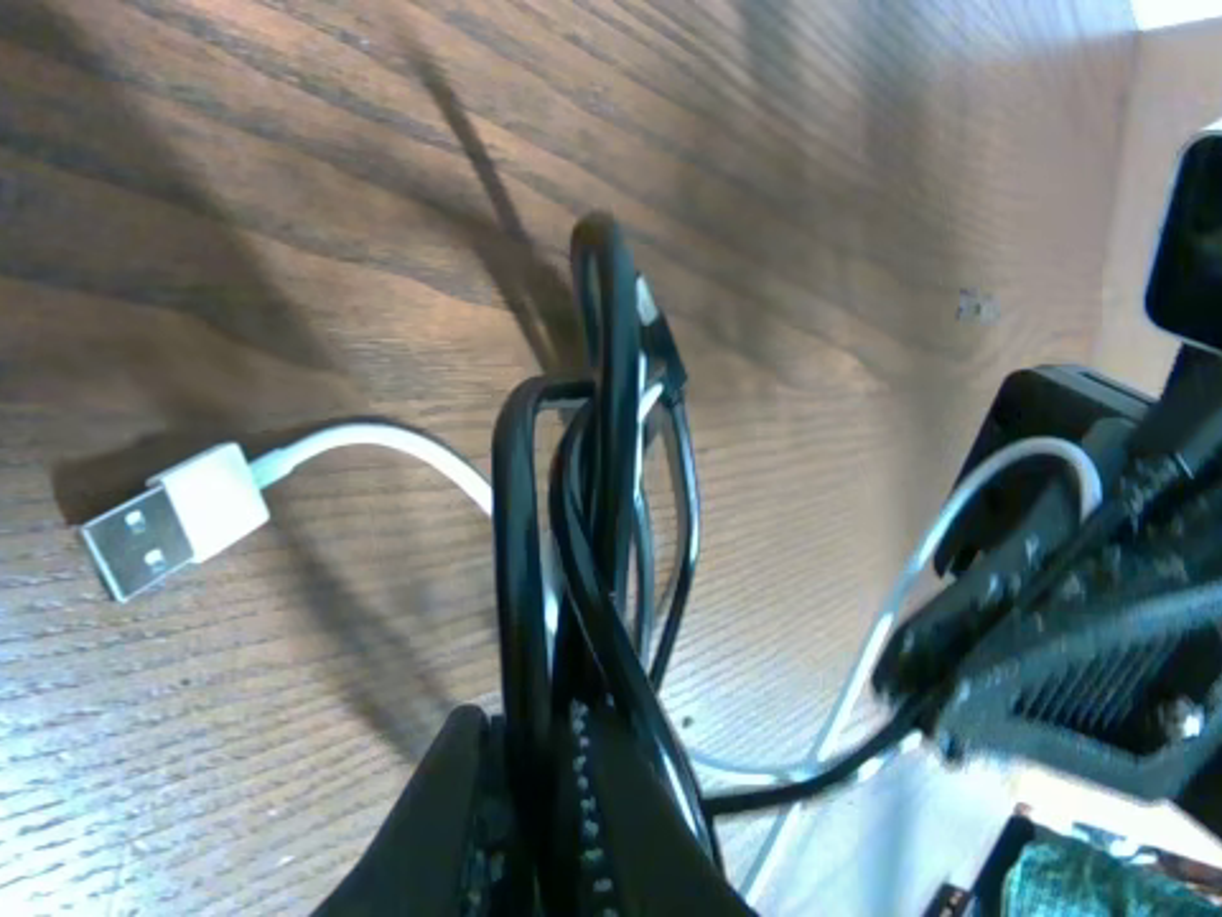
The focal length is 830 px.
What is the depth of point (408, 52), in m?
0.15
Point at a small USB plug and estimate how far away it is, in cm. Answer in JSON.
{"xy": [171, 526], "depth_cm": 12.5}
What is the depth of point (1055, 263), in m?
0.64
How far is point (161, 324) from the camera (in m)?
0.12
